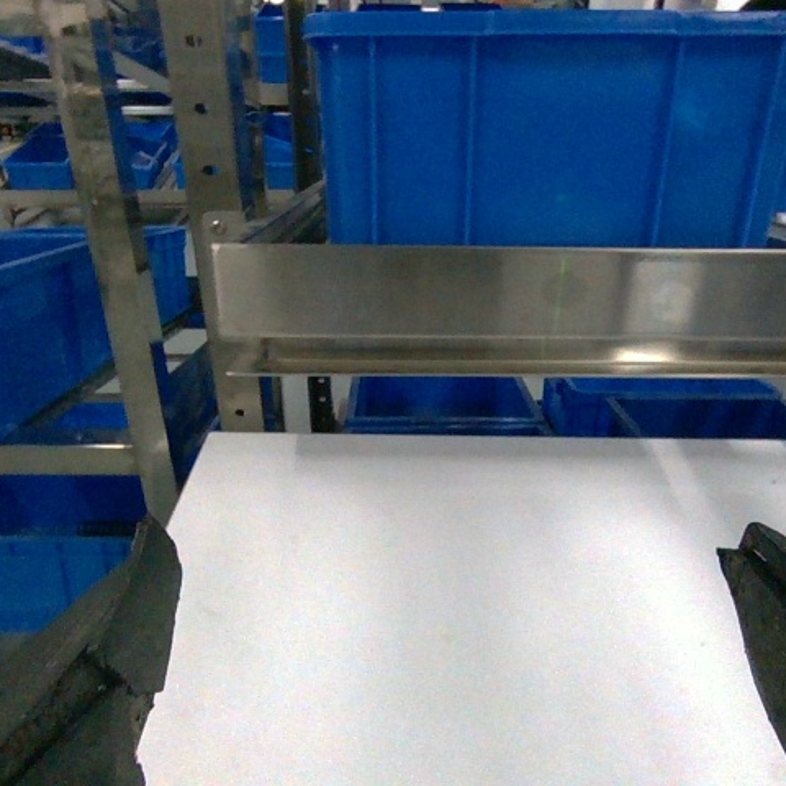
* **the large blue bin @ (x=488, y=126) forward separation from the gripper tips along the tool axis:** 42 centimeters
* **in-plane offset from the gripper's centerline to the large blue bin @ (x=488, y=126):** right: 5 centimeters, then up: 0 centimeters
